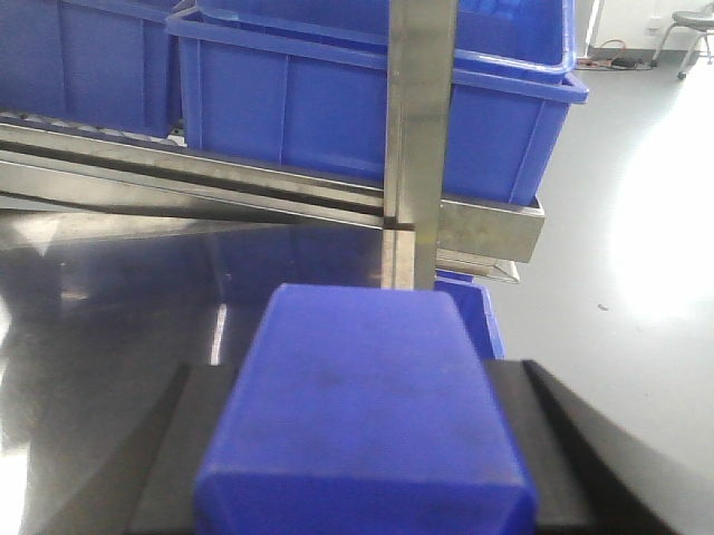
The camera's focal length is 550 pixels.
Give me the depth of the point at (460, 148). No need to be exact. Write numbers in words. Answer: Sixty-five centimetres.
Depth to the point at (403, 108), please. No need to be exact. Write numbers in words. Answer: Fifty-six centimetres.
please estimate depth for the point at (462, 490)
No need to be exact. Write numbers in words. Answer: Seven centimetres.
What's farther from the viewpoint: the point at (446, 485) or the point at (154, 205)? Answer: The point at (154, 205).
